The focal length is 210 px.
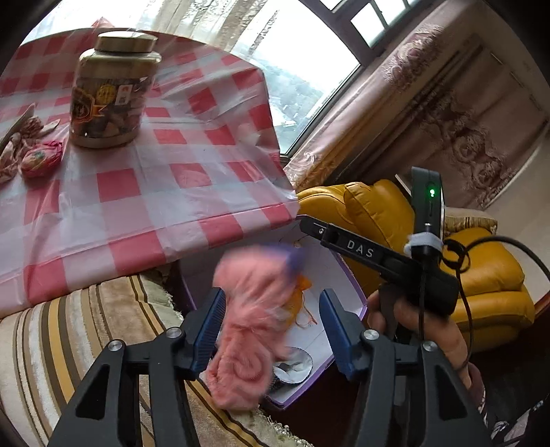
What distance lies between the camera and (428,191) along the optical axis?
0.442 ft

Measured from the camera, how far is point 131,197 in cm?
21.3

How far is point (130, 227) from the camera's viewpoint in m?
0.193

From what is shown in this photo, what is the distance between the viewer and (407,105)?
1.117 meters

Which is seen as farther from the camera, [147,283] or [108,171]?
[108,171]

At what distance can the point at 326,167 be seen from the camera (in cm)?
122.0

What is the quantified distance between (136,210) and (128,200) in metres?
0.019

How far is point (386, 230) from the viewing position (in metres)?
0.579

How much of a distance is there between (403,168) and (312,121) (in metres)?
0.789

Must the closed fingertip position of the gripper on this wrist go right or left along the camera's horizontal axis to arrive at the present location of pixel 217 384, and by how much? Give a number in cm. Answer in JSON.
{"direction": "left", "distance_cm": 3.6}

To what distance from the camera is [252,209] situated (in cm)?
32.0

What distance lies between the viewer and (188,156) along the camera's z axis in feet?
1.023

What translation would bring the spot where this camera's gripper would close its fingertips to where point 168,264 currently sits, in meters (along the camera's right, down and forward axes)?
(-0.123, -0.002, 0.101)

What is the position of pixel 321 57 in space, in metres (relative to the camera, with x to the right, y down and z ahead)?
(0.304, -1.080, 0.908)

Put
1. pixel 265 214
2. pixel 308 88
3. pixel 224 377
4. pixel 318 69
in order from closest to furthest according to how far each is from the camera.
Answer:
pixel 224 377, pixel 265 214, pixel 318 69, pixel 308 88

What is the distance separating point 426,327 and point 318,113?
155.0 centimetres

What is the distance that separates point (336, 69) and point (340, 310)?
1538mm

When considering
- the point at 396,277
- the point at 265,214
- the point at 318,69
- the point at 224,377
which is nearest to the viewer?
the point at 224,377

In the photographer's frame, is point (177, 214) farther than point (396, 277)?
Yes

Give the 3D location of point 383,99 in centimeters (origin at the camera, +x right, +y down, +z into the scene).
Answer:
(58.8, -72.0, 82.3)

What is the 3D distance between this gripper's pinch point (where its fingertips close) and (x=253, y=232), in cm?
17.5

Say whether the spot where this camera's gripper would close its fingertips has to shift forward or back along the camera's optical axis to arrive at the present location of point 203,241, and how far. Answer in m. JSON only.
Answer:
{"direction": "forward", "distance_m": 0.108}

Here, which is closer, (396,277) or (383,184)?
(396,277)

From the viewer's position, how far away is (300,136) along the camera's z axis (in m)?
1.484

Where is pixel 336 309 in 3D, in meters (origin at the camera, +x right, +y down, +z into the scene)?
(0.031, 0.034, 0.094)

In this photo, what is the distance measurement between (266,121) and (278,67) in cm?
87.0

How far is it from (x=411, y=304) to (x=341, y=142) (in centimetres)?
111.8
